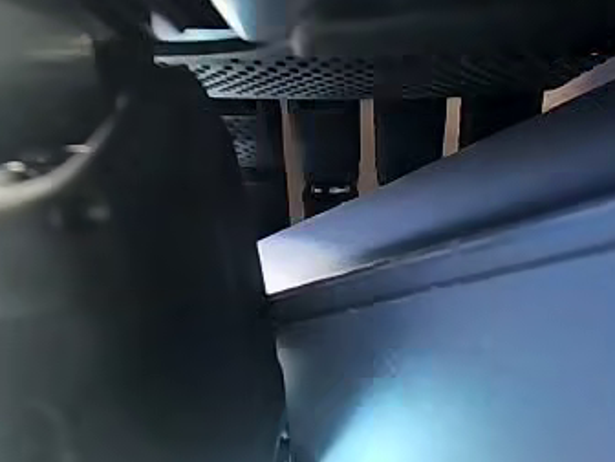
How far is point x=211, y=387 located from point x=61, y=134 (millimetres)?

30

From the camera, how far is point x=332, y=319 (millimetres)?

71

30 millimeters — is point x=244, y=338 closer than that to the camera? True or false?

false

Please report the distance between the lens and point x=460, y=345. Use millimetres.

59

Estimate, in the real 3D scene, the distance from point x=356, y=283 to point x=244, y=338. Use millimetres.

15

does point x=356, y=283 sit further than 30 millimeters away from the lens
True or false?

true

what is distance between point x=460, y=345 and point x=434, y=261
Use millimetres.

11

